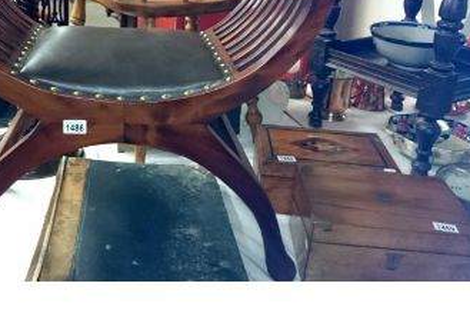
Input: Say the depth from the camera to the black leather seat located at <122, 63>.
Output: That's 57 inches.
